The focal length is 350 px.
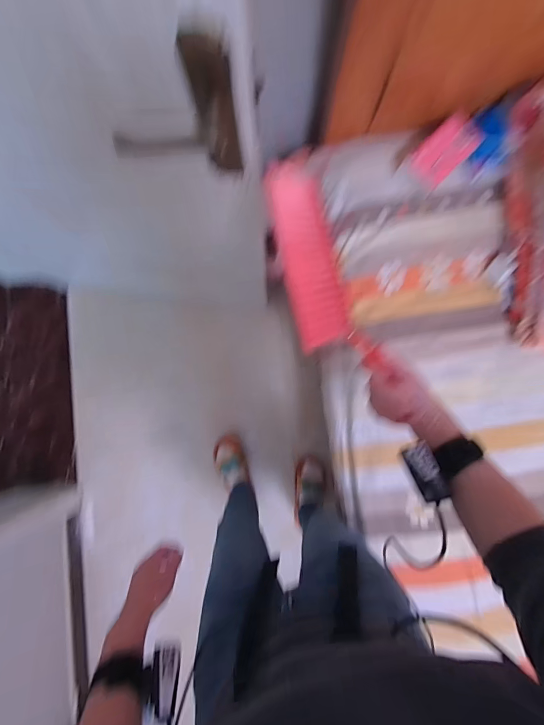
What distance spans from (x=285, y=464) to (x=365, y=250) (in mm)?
832

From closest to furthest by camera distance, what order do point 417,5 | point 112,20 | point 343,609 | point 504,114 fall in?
point 112,20 → point 343,609 → point 417,5 → point 504,114

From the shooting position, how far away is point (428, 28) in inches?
24.44

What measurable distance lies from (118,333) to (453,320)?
1218 millimetres

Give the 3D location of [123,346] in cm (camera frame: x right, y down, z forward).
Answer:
(-60.9, -6.6, 145.1)

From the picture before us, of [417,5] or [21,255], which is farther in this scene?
[21,255]

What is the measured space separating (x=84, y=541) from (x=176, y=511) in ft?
1.212

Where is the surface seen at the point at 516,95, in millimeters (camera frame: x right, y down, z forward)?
(535, -585, 774)

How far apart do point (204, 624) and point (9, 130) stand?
1.496 metres

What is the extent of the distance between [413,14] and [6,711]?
6.649 ft

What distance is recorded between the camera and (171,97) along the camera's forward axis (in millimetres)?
396

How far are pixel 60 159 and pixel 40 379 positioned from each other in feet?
2.717

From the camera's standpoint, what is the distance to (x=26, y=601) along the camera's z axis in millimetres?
1229

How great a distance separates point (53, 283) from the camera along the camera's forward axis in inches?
56.33

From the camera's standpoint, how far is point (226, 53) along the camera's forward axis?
0.344 meters

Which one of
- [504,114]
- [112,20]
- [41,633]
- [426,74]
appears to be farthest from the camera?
[41,633]

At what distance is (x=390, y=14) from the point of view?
0.580m

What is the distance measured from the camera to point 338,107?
0.751 metres

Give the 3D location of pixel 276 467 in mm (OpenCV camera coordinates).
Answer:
(18, 400, 1350)

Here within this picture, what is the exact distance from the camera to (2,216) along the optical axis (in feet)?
4.239

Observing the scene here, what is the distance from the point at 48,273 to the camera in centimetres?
141.9

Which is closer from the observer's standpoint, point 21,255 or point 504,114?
point 504,114

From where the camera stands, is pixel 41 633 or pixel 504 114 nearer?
pixel 504 114
